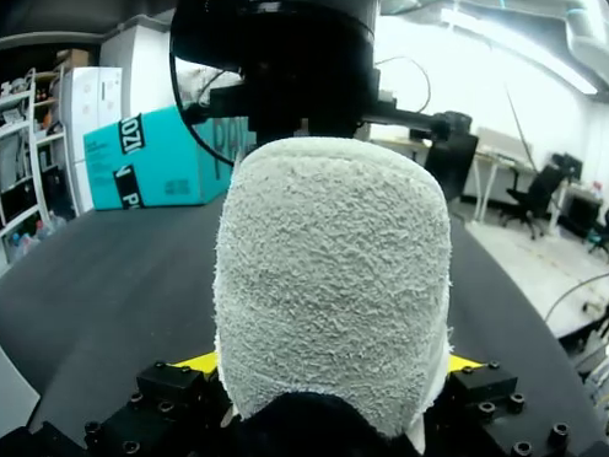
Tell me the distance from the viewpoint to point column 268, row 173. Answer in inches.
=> The camera is separated from point column 268, row 173 by 2.3 inches.
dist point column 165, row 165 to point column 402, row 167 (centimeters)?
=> A straight line from point column 165, row 165 to point column 402, row 167 would be 39.2 centimeters long.
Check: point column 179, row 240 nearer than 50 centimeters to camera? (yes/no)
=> yes
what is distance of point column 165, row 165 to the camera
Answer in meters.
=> Relative to the camera, point column 165, row 165 sits at a depth of 0.354 meters.
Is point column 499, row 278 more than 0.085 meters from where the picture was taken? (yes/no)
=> yes
